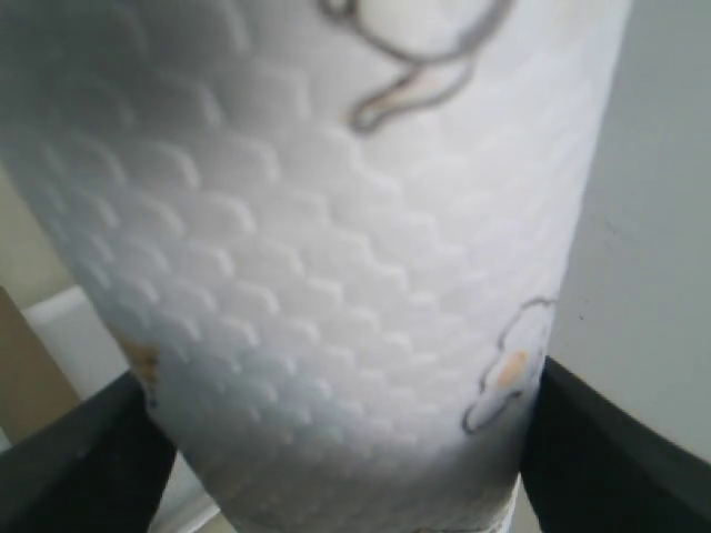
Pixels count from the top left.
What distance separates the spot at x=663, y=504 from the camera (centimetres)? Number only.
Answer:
6.9
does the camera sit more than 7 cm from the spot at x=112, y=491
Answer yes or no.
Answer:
Yes.
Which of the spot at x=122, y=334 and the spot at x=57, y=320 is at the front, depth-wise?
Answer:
spot at x=122, y=334
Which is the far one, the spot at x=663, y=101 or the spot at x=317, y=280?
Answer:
spot at x=663, y=101
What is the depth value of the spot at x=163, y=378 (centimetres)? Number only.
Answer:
7.4
